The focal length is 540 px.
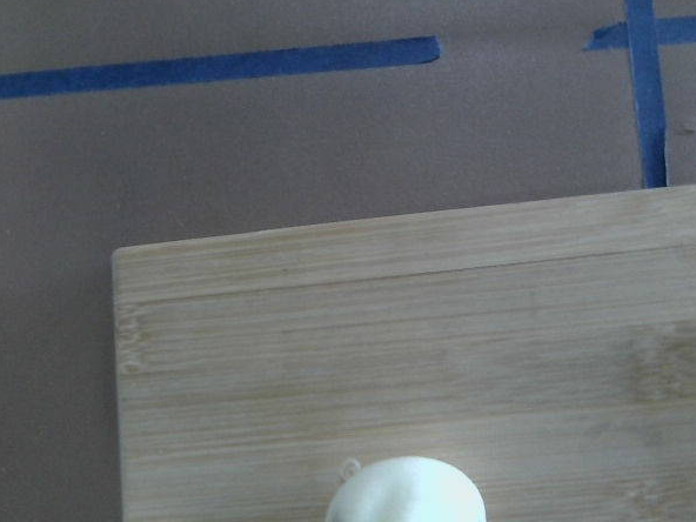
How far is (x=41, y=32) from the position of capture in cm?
21.3

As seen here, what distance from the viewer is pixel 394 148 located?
197mm

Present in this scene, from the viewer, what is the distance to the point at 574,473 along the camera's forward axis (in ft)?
0.532

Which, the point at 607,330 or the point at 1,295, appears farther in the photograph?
the point at 1,295

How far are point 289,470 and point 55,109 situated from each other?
159mm

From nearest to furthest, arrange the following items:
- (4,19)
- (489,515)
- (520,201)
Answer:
(489,515)
(520,201)
(4,19)

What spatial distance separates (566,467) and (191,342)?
0.403ft

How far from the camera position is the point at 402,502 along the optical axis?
0.478 feet

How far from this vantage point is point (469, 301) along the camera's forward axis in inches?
6.74

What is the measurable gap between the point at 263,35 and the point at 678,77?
0.151m

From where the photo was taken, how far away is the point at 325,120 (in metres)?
0.200

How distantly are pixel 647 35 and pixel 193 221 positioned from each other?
0.582ft

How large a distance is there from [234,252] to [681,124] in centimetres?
16.1

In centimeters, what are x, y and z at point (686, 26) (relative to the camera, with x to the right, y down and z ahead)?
(12.2, -8.5, 19.4)

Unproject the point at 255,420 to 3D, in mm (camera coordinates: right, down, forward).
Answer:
(-29, 50, 172)

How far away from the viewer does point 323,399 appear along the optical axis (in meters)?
0.171

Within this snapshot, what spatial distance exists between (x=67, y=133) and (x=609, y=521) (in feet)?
0.748

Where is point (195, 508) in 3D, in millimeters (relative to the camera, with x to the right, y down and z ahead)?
(-48, 77, 170)

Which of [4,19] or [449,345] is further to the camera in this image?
[4,19]

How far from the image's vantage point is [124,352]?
0.178 meters

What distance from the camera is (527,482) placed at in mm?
163

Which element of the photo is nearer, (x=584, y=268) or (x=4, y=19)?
(x=584, y=268)

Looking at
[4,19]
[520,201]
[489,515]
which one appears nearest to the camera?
[489,515]
